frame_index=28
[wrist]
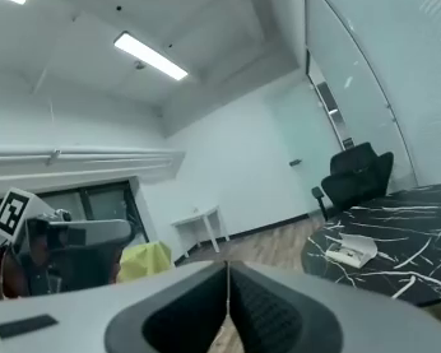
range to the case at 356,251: 1.7 feet.
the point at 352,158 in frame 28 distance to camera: 3.5 feet.
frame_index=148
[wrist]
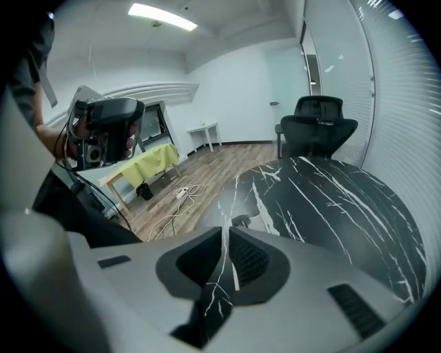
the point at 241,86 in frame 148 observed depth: 6.8 feet.
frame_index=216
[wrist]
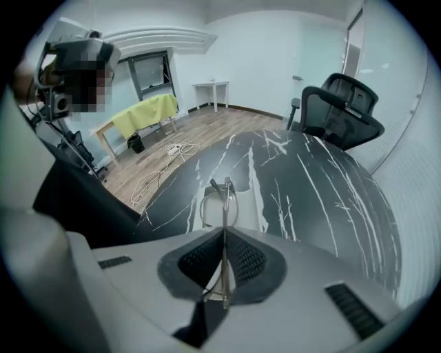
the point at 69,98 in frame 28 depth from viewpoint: 7.6 feet.
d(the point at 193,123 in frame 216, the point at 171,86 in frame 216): 4.6 feet.
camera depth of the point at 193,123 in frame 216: 6.9 feet.
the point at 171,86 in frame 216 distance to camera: 6.9 feet.
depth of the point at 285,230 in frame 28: 10.3 feet.
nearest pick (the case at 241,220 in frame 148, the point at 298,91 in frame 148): The case at 241,220 in frame 148.
